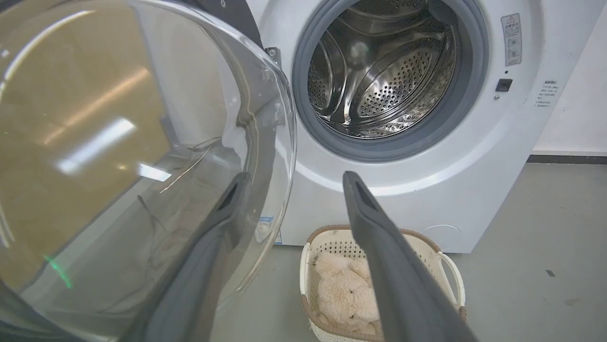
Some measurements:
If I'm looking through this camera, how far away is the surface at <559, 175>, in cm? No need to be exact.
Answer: Approx. 93 cm.
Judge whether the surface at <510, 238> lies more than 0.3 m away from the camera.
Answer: Yes.
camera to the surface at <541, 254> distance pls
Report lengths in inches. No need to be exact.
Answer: Approx. 25 in.
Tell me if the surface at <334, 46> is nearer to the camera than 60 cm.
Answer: No.
